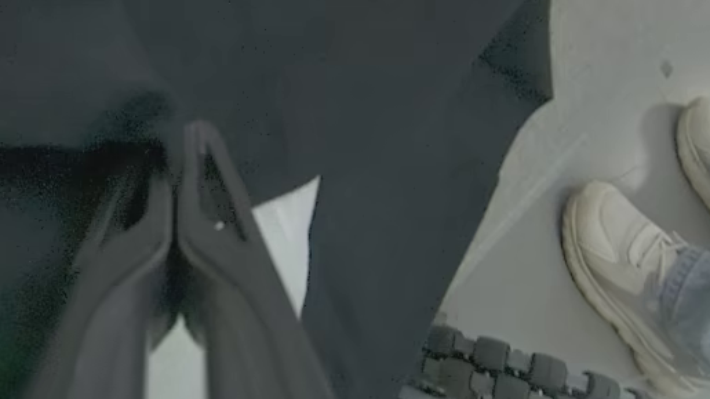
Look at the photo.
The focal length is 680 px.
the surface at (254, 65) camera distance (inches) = 6.5
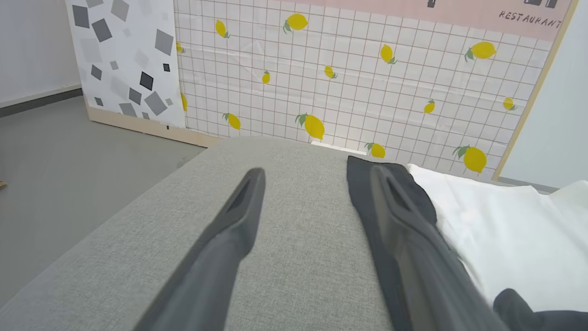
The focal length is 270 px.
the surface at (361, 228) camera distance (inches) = 12.7
